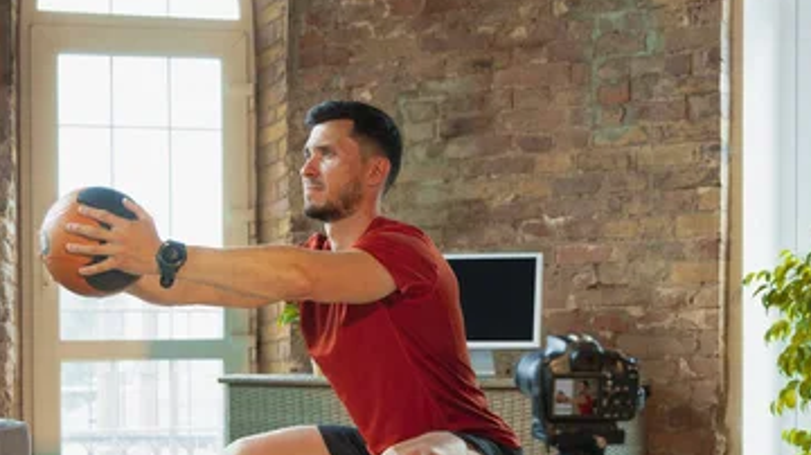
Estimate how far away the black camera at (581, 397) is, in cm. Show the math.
Edge pixels: (519, 389), (647, 389)
True span: about 15.3 cm
Span in pixels = 647 - 519 = 128 px
Focal length: about 1260 px
Depth = focal length * true span / span in pixels = 1260 * 15.3 / 128 = 150.6 cm
